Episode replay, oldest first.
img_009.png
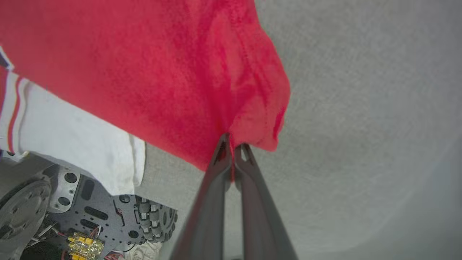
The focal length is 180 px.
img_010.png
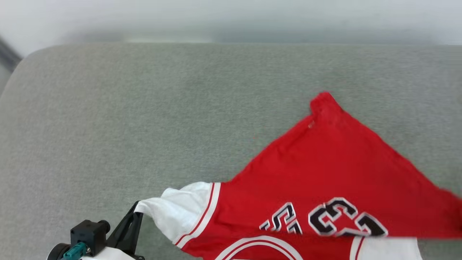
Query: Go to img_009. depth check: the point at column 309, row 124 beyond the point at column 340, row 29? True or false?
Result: True.
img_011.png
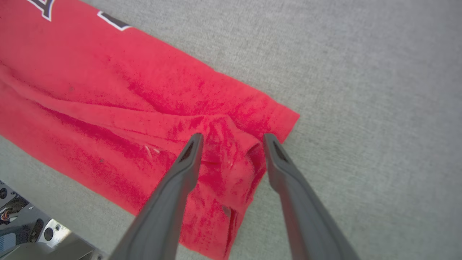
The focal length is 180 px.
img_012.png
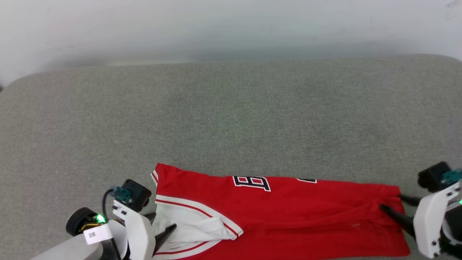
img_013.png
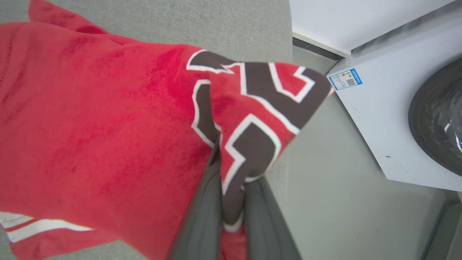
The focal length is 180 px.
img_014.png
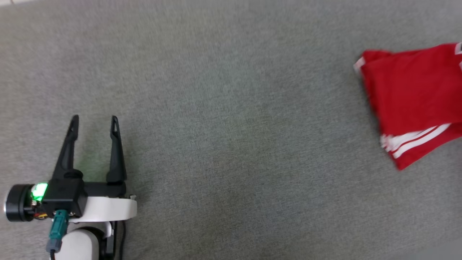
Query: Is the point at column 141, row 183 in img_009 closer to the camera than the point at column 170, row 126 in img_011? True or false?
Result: False.
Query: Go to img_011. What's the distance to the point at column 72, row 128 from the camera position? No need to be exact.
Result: Approximately 142 mm.
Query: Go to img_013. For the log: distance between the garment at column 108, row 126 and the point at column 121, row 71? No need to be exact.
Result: Approximately 43 mm.
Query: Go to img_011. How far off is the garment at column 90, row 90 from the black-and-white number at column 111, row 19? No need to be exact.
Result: Approximately 63 mm.
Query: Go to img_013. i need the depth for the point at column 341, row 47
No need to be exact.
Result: Approximately 681 mm.
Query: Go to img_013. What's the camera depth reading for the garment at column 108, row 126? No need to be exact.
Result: Approximately 135 mm.
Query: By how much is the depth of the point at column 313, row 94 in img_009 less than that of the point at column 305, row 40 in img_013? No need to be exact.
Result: 500 mm.
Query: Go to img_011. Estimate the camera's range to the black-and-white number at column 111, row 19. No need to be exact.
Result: Approximately 148 mm.
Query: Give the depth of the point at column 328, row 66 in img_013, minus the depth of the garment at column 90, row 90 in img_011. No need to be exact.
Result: 596 mm.
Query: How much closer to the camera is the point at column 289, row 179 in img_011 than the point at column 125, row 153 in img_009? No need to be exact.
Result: 82 mm.
